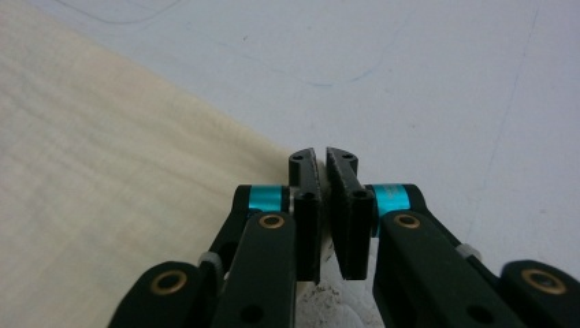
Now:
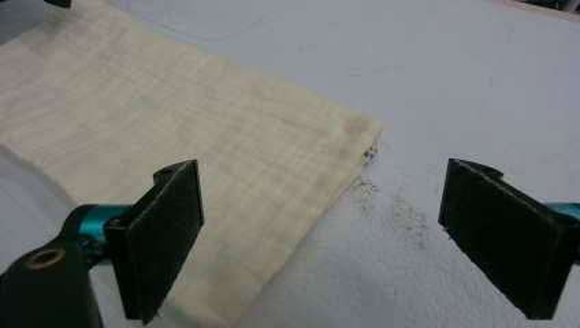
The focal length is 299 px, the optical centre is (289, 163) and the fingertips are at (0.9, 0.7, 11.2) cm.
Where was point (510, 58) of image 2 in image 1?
[536, 55]
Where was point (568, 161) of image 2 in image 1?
out of view
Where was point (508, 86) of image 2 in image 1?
[534, 104]
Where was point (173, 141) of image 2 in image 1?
[20, 220]
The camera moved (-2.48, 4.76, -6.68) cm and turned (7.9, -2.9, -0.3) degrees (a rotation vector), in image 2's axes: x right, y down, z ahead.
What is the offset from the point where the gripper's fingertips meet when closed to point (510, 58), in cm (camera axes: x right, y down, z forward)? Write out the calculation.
Match in image 1: (536, 55)
Lens distortion: small
Without the rotation = (536, 55) rotated by (-7.9, 2.9, 0.3) degrees = (552, 97)
Parallax in x = 552 − 510 = 42 px
Pixels from centre = 552 − 289 = 263 px
Depth = (focal length × move right − pixels from centre × move ahead) / parallax = (299 × (-2.48) − 263 × (-6.68)) / 42 = (-741.52 − (-1756.84)) / 42 = 1015.32 / 42 = 24.2 cm
Right of the camera ≈ 18.1 cm
Down from the camera ≈ -8.7 cm
From the fingertips = (right, down, depth) − fingertips = (18.1, -8.7, 24.2) − (0.9, 0.7, 11.2) = (17.2, -9.4, 13.0) cm
Would closing now pinch that exact spot? no
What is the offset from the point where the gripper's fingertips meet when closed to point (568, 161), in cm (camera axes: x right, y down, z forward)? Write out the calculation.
Match in image 1: out of view, so can't triangulate
Estimated depth ≈ 17.5 cm
Right of the camera ≈ 16.5 cm
Down from the camera ≈ -0.1 cm
From the fingertips = (right, down, depth) − fingertips = (16.5, -0.1, 17.5) − (0.9, 0.7, 11.2) = (15.6, -0.8, 6.3) cm
Would closing now pinch that exact spot? no
